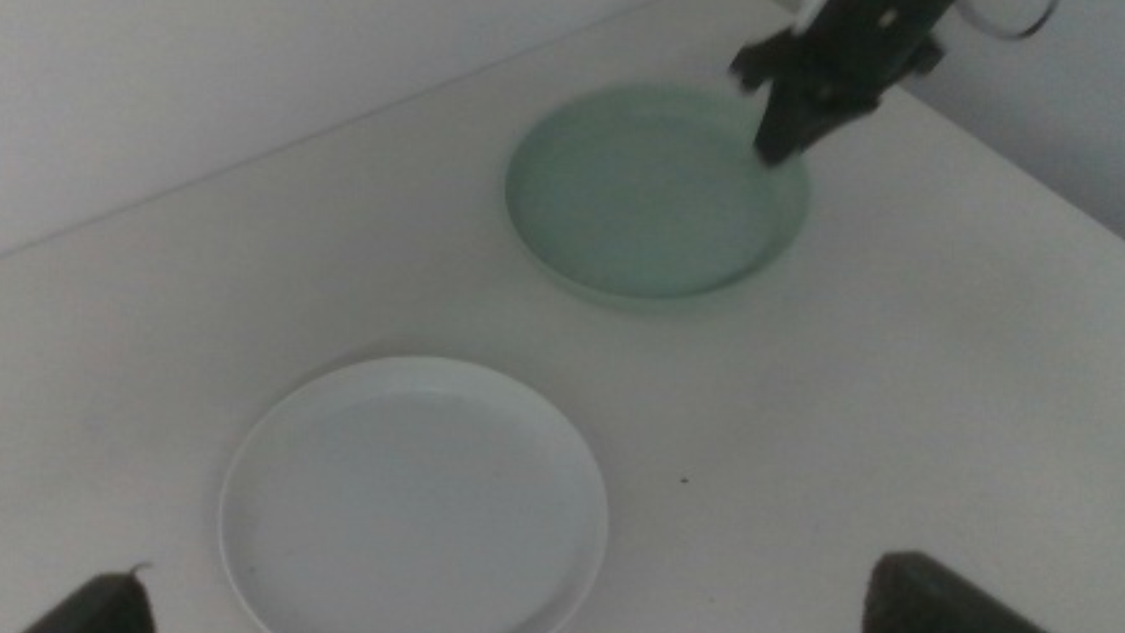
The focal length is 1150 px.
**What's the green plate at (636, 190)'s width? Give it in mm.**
~189mm

